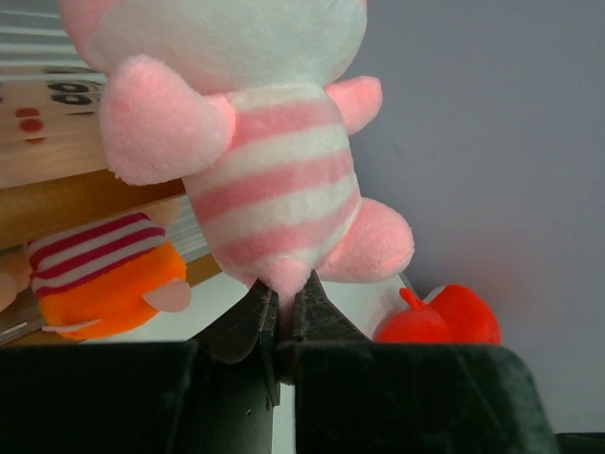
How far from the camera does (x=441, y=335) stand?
1.468ft

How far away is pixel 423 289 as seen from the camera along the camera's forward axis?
1.948 feet

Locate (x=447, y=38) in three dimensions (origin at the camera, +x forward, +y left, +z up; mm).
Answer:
(438, -170, 220)

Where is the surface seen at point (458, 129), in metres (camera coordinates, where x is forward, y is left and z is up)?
(0.472, -0.198, 0.123)

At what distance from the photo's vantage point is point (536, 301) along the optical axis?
0.505m

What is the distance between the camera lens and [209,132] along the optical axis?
10.7 cm

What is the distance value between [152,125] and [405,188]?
0.487 metres

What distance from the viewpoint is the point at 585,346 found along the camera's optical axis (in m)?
0.493

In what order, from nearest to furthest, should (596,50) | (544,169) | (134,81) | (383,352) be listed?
(383,352)
(134,81)
(596,50)
(544,169)

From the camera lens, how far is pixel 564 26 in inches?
14.78

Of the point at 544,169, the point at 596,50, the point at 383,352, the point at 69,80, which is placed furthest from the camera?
the point at 544,169

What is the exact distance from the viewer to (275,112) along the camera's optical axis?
4.69 inches

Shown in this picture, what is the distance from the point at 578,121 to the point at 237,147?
1.427 feet

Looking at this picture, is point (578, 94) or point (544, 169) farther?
point (544, 169)

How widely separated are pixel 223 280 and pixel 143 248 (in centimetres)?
14.3

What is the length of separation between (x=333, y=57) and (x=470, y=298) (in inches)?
17.56

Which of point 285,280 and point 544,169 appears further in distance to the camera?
point 544,169

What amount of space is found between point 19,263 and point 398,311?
0.438 metres

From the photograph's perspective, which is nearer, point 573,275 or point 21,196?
point 21,196

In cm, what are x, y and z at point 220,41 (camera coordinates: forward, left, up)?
(10.6, 2.3, 5.2)

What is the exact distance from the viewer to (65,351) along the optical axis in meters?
0.034

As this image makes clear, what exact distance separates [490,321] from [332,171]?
0.437 metres

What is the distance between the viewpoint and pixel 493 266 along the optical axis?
1.699ft
